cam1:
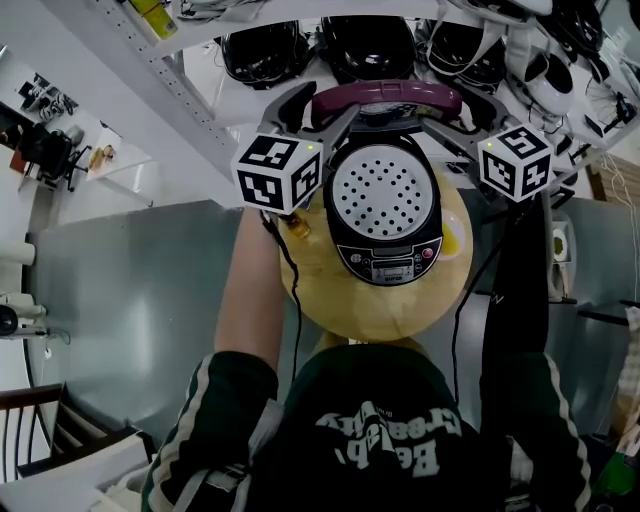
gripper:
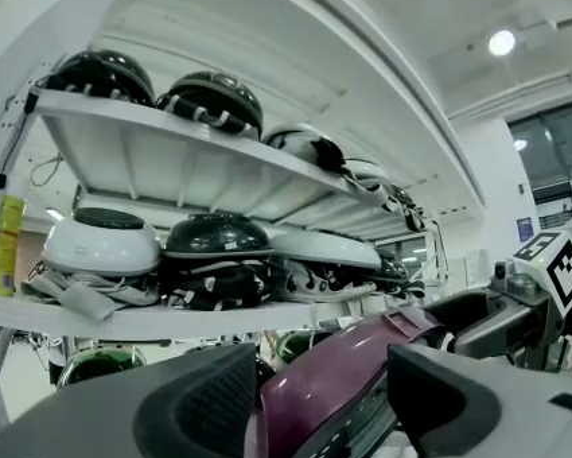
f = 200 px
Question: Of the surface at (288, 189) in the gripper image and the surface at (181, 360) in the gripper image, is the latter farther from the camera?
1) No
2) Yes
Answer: 1

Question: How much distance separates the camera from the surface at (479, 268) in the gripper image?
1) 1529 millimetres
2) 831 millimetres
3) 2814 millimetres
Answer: 3

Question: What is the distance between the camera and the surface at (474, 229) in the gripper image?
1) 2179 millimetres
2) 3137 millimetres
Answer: 2

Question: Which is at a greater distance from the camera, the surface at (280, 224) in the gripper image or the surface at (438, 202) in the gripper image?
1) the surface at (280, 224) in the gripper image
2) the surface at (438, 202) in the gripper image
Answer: 2

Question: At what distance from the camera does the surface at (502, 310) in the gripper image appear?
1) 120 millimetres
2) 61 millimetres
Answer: 1

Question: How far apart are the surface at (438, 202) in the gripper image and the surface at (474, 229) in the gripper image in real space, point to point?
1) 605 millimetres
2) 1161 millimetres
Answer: 2

